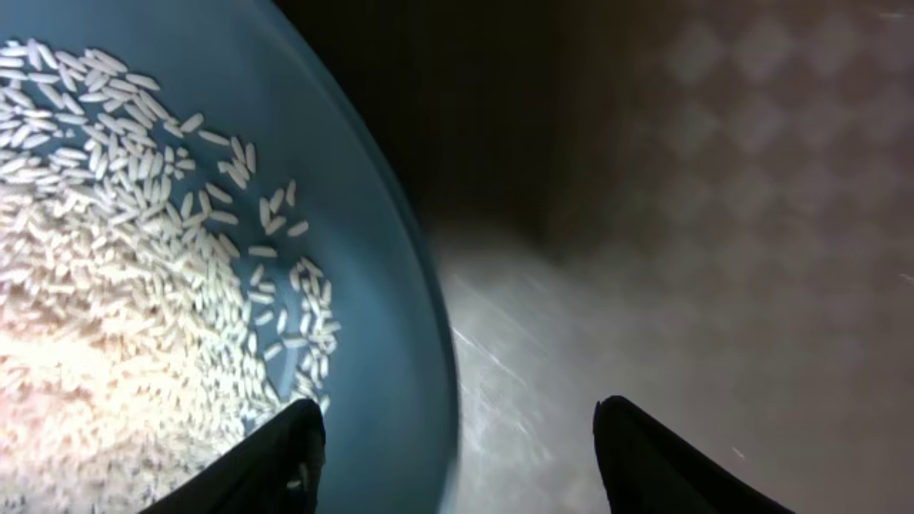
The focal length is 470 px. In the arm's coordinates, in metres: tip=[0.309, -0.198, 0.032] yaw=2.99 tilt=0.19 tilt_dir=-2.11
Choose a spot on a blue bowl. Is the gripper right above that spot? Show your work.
Blue bowl: at (236, 69)
Going straight down, the gripper lands at: (447, 337)
Offset right in the image: about -0.049 m
Offset up in the image: about 0.070 m
Image right, in the arm's axes = (cos(yaw), sin(yaw)) = (cos(2.99), sin(2.99)) = (-0.989, 0.151)
Image up, in the arm's axes = (-sin(yaw), cos(yaw)) = (-0.151, -0.989)
Move = offset right * image right + offset up * image up = -0.049 * (-0.989, 0.151) + 0.070 * (-0.151, -0.989) = (0.038, -0.077) m
New position = tip + move = (0.309, -0.198) + (0.038, -0.077) = (0.347, -0.275) m
Length of the move = sqrt(0.038^2 + (-0.077)^2) = 0.086 m
Lined up (within 0.02 m)? 0.086 >= 0.02, so no
